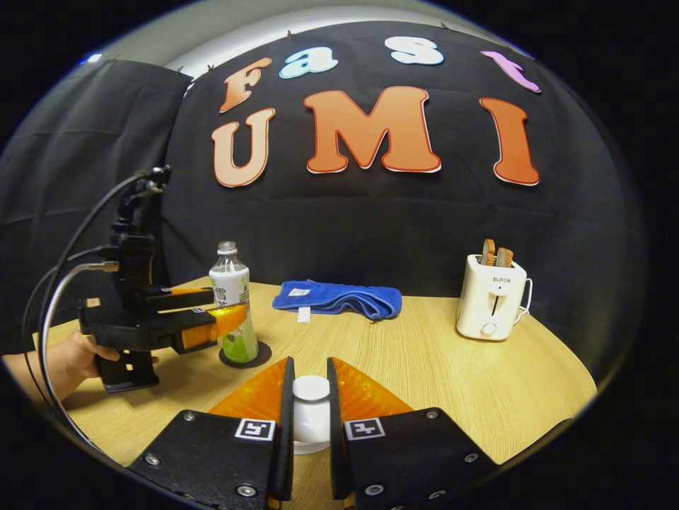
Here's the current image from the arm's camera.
Please compare point x=437, y=375 and the teacup lid at pixel x=311, y=387 and say which is nearer to the camera.
1) point x=437, y=375
2) the teacup lid at pixel x=311, y=387
Answer:
2)
Please compare point x=215, y=190 and point x=304, y=301 and say which is nearer to the camera.
1) point x=304, y=301
2) point x=215, y=190
Answer:
1)
Please compare point x=257, y=210 and point x=387, y=244 and say which is nearer to the camera.
1) point x=387, y=244
2) point x=257, y=210
Answer:
1)
Please compare point x=480, y=181 and point x=281, y=218 and say which is nearer to the camera.
1) point x=480, y=181
2) point x=281, y=218
Answer:
1)
Now find how far the teacup lid at pixel x=311, y=387 is from point x=480, y=181.
1) 10.9 inches
2) 22.8 inches
Answer:
2)
